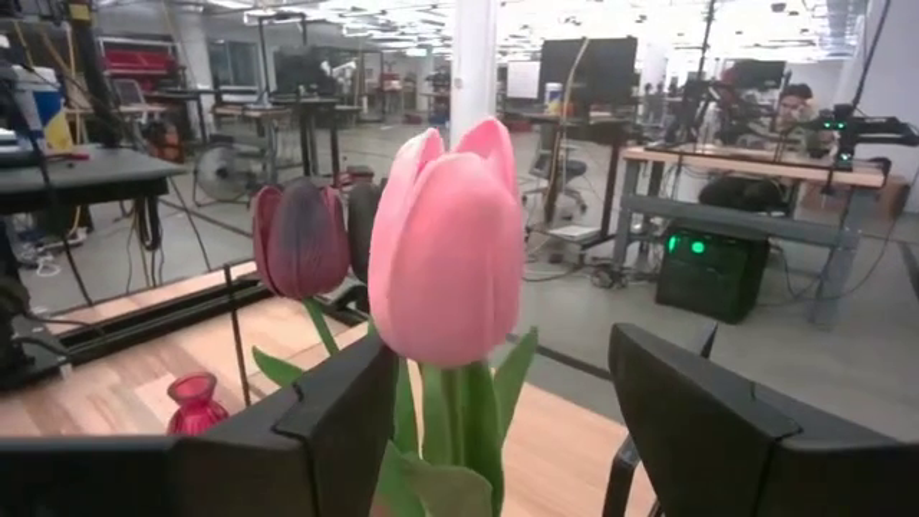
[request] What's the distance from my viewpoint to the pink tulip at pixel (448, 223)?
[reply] Approx. 79 millimetres.
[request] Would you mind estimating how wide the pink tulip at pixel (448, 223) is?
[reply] Approx. 28 millimetres.
